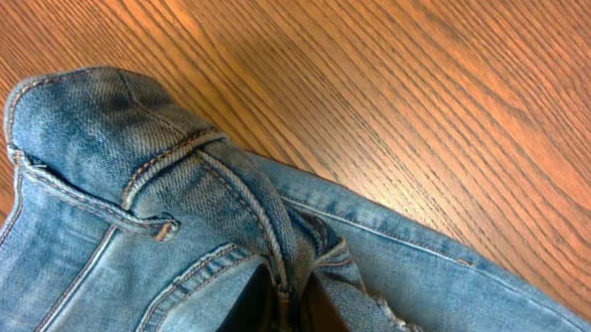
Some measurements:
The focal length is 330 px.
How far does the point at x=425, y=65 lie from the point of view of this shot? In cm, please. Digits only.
21.5
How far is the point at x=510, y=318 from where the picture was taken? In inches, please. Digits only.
8.6
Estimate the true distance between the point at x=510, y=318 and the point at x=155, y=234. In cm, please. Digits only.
23.8
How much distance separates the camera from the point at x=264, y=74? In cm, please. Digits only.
21.1
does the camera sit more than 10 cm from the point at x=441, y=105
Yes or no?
Yes
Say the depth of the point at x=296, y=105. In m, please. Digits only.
0.212
